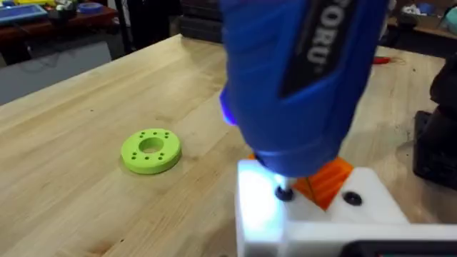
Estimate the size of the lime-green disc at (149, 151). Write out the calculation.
Real span ≈ 8.7 cm
Opposite edges: (121, 151), (180, 151)
Span in pixels = 180 − 121 = 59 px
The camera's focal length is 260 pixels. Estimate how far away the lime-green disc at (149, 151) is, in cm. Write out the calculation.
Distance = focal length × real span ÷ span in pixels = 260 × 8.7 ÷ 59 = 38.3 cm
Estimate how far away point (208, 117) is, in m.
0.499
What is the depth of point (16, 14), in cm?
123.0
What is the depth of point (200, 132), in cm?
46.2
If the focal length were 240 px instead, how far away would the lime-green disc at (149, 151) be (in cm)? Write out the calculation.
Distance = focal length × real span ÷ span in pixels = 240 × 8.7 ÷ 59 = 35.4 cm
